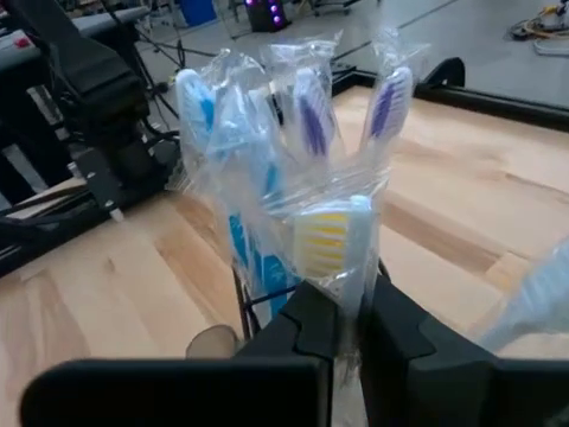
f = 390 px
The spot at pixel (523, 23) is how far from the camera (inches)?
Depth: 107.4 in.
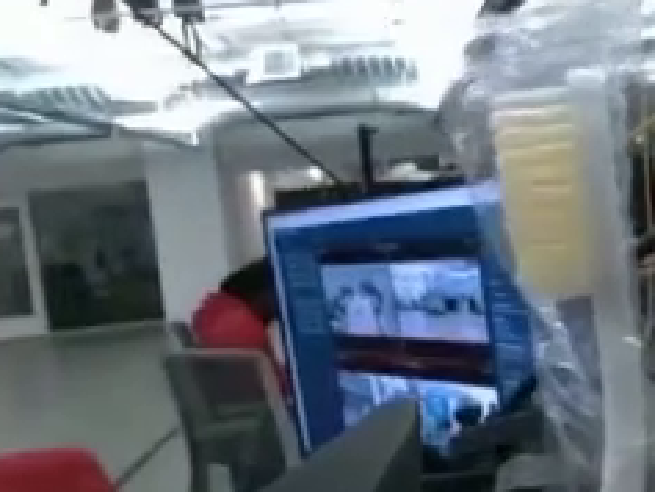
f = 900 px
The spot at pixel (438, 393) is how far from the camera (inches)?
Depth: 45.6 in.
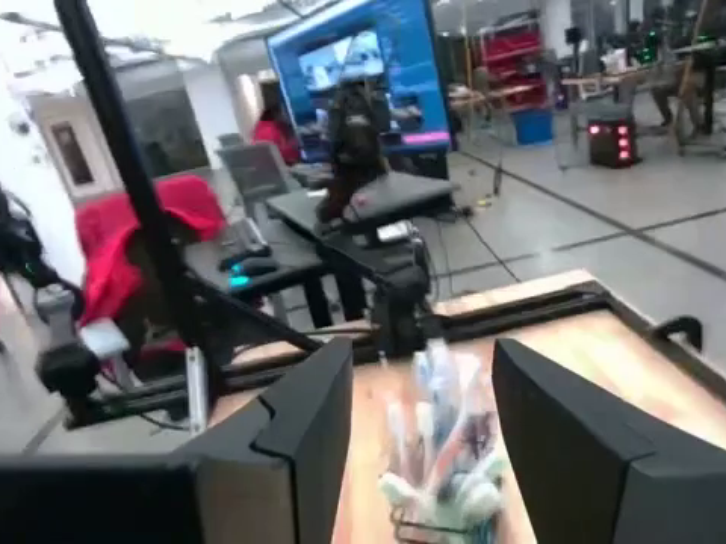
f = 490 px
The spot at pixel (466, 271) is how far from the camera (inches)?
Depth: 137.9 in.
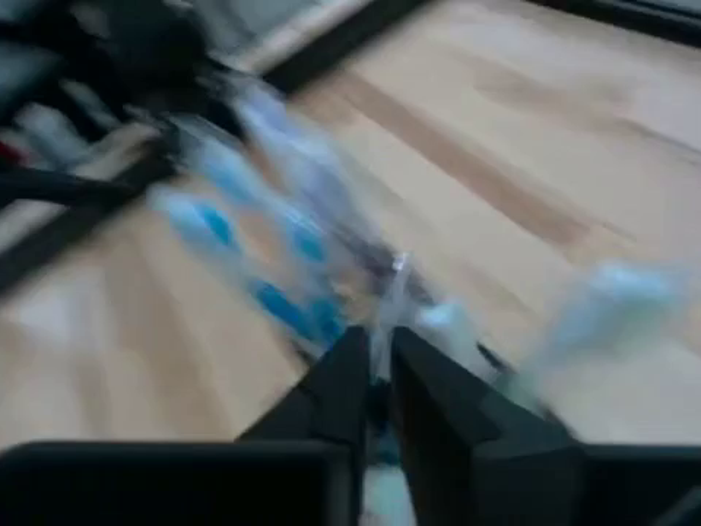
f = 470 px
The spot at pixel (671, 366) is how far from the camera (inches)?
Depth: 10.7 in.
